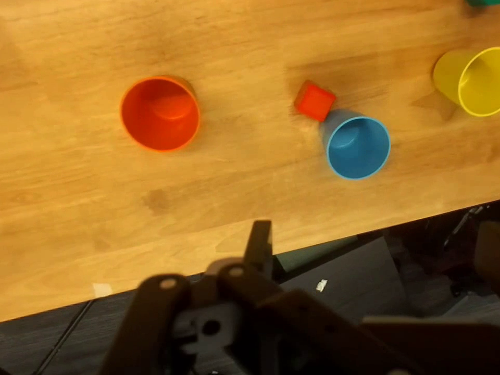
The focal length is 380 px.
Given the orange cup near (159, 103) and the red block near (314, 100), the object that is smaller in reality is the red block.
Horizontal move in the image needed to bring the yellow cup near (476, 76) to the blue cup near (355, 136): left.
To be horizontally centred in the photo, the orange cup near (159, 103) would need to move right.
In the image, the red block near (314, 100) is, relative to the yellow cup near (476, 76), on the left.
